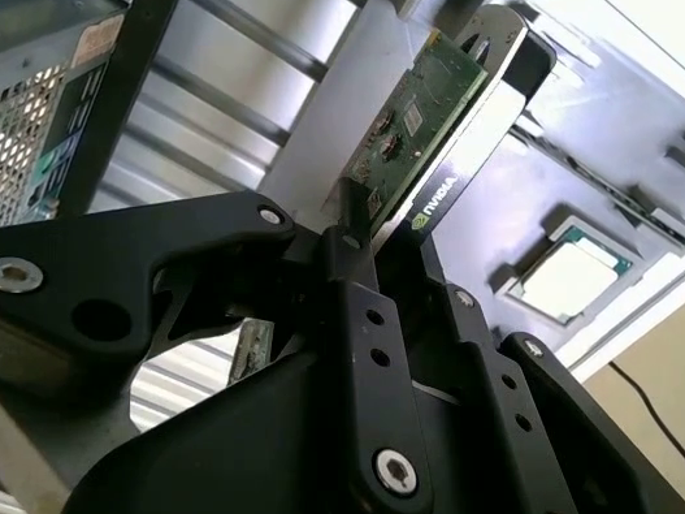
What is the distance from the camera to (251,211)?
105 millimetres

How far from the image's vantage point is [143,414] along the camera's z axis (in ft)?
1.294

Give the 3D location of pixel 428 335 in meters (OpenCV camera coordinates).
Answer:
(0.019, 0.017, 0.113)

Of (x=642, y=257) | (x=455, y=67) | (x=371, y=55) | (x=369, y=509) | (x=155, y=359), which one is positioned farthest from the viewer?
(x=155, y=359)

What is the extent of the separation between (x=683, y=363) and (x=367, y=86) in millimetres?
1634

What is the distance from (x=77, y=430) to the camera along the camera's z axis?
64 millimetres

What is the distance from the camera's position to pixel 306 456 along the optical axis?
68 mm

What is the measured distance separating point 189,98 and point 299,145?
0.193 feet

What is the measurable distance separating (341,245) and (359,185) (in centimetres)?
3.5

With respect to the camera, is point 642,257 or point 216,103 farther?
point 642,257

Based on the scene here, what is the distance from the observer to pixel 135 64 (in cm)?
22.5

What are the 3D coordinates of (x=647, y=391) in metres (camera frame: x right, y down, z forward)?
(0.933, 0.409, 1.543)

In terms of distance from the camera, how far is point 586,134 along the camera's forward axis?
25.0 centimetres

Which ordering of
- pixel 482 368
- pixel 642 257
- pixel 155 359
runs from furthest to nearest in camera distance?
1. pixel 155 359
2. pixel 642 257
3. pixel 482 368

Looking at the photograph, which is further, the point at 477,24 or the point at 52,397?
the point at 477,24

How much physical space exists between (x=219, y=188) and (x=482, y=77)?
19.4 centimetres

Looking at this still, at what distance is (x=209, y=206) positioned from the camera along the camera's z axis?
0.099 metres

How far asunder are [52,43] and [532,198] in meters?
0.225

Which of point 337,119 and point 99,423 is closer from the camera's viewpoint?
point 99,423

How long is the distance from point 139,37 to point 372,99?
10.7 centimetres

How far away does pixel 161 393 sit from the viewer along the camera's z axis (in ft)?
1.250

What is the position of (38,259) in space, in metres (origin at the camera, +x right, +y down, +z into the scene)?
(-0.041, 0.000, 0.070)

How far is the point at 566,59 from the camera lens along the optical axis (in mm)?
211
